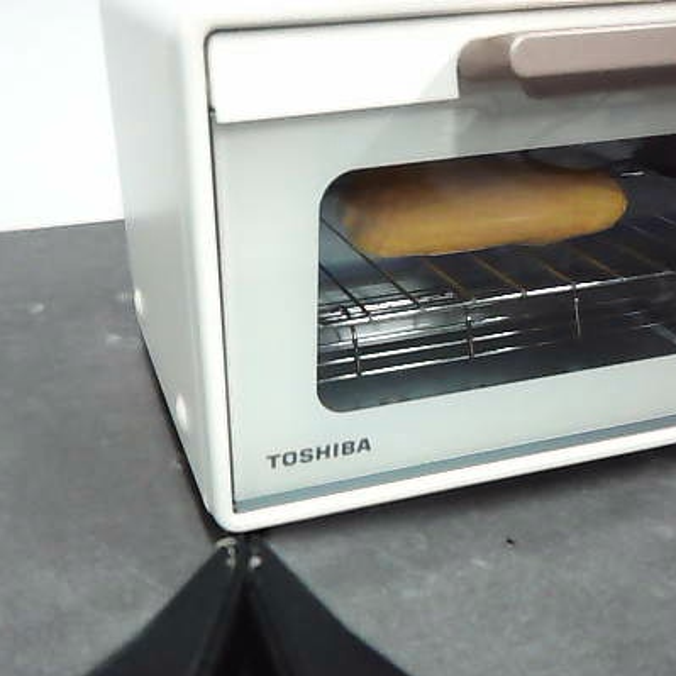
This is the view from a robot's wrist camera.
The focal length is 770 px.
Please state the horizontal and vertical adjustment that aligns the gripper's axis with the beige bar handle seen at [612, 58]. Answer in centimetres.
right: 9.8cm / up: 8.6cm

